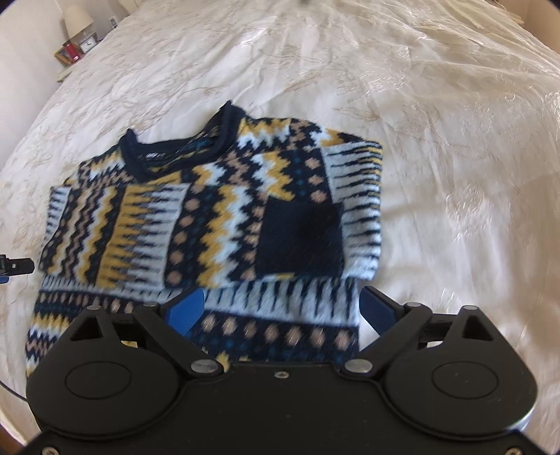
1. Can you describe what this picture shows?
A patterned garment in dark blue, white and yellow lies partly folded on a wrinkled white sheet, with a black gripper in the foreground.
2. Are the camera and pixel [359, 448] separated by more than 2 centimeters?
yep
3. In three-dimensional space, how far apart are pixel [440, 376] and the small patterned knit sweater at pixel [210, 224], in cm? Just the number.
20.1
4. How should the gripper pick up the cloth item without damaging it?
Pinch a thick fold gently and lift slowly.
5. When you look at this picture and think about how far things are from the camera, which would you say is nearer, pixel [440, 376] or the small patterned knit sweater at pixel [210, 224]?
pixel [440, 376]
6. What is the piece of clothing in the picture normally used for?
It is worn on the upper body, usually to keep warm.
